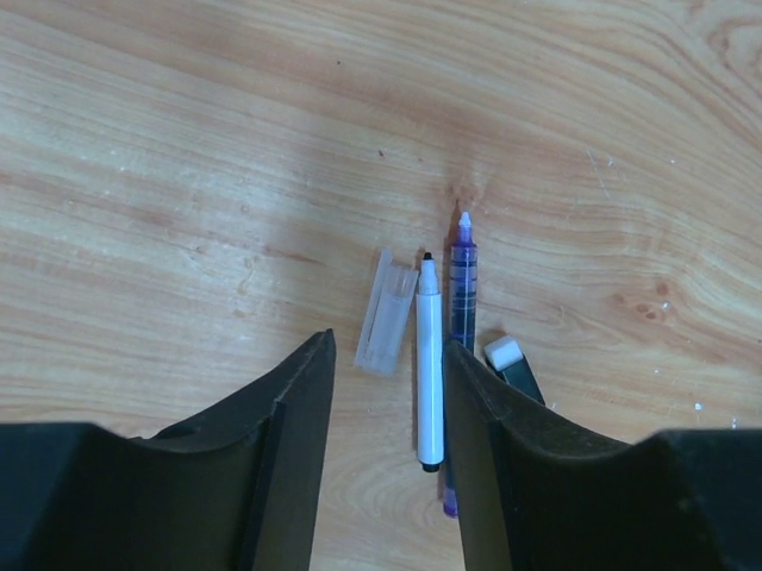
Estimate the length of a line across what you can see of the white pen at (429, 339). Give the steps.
Physical size ≈ 8.5 cm
Endpoints: (428, 252), (431, 471)
Apparent size = √((431 − 428)² + (471 − 252)²) = 219 px
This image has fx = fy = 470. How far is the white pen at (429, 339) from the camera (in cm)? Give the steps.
Distance = focal length × physical size / apparent size = 470 × 8.5 / 219 = 18.2 cm
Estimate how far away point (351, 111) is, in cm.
15.6
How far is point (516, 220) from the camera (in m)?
0.171
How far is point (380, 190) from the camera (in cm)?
16.3
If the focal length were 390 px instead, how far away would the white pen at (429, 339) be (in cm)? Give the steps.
Distance = focal length × physical size / apparent size = 390 × 8.5 / 219 = 15.1 cm
